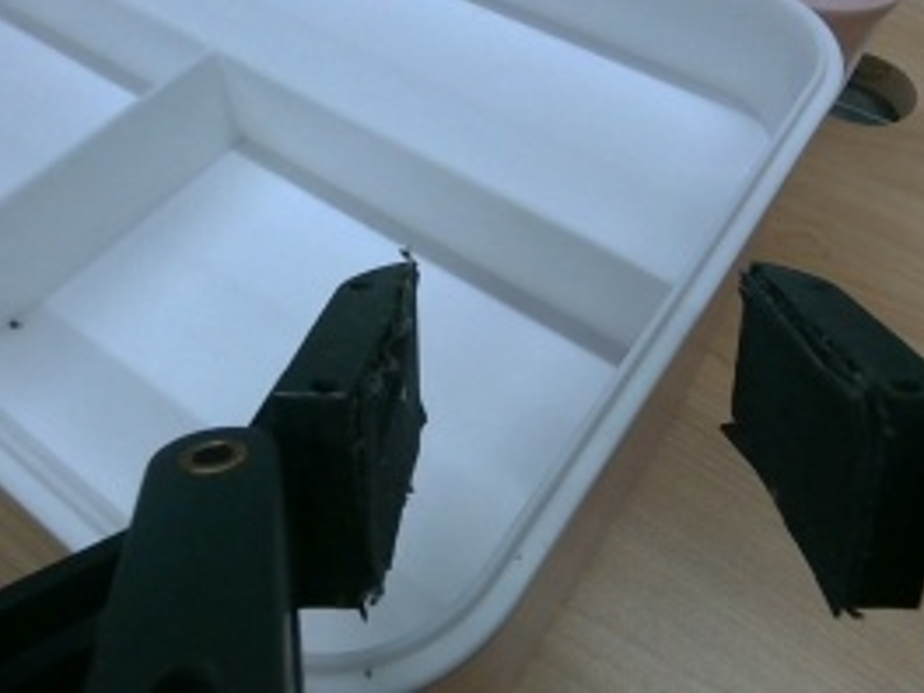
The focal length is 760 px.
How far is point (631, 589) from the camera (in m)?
0.213
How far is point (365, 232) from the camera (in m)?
0.257
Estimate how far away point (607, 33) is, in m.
0.286
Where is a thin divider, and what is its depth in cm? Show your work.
Location: (15, 253)
Edges: (36, 177), (94, 256)
Apparent size = sqrt((94 - 36)**2 + (256 - 177)**2) = 98 px
Physical size ~ 3.1 cm
Distance = focal length * physical size / apparent size = 760 * 3.1 / 98 = 24.0 cm
